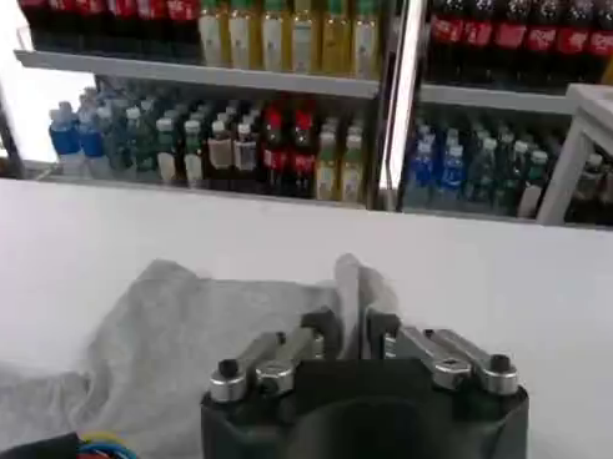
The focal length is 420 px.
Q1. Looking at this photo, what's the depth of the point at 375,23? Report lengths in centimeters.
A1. Approximately 90 centimeters.

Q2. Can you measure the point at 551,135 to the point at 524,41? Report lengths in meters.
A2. Around 0.25 meters, point to point.

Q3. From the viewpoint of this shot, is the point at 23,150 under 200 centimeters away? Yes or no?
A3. Yes

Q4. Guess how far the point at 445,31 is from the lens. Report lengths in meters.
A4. The camera is 0.89 meters from the point at 445,31.

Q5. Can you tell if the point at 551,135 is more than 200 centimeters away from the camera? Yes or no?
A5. No

